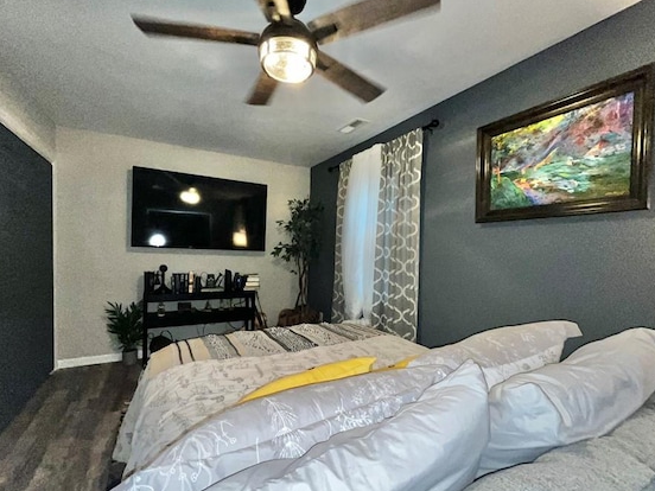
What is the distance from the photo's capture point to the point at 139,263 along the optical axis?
3529 millimetres

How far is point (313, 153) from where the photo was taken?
3.93m

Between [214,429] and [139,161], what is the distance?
11.8 feet

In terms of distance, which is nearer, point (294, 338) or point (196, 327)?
point (294, 338)

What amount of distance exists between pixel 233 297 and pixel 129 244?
4.18 ft

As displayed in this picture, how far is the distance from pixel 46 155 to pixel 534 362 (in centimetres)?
396

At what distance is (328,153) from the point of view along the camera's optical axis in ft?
12.9

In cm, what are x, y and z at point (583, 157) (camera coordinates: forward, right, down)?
(179, 140, -48)

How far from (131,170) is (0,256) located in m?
1.72

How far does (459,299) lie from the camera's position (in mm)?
2432

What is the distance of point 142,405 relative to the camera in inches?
52.8

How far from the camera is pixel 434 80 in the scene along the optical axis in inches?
91.3

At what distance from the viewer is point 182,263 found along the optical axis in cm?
374

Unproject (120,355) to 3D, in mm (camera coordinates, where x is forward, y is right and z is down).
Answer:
(3398, -2314, 1230)

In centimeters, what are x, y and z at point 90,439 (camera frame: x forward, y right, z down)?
(193, -152, 125)

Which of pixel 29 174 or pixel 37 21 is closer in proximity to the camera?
pixel 37 21

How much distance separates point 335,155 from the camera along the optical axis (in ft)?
13.2

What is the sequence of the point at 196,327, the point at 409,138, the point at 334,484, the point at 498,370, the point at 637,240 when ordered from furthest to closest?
the point at 196,327 > the point at 409,138 > the point at 637,240 > the point at 498,370 > the point at 334,484

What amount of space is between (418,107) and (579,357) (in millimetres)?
2294

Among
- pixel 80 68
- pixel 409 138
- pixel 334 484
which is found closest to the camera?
pixel 334 484

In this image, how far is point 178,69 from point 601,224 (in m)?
2.74

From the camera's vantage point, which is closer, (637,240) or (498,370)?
(498,370)

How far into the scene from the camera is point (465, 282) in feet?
7.87
